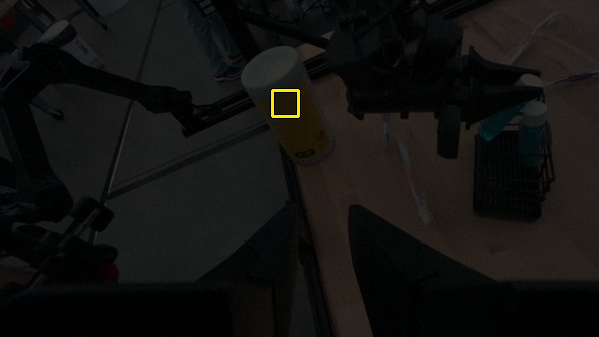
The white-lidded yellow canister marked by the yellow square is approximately 10.0 cm in width.
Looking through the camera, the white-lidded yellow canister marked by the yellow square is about 50.0 cm away.
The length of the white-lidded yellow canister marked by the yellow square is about 23.2 cm.
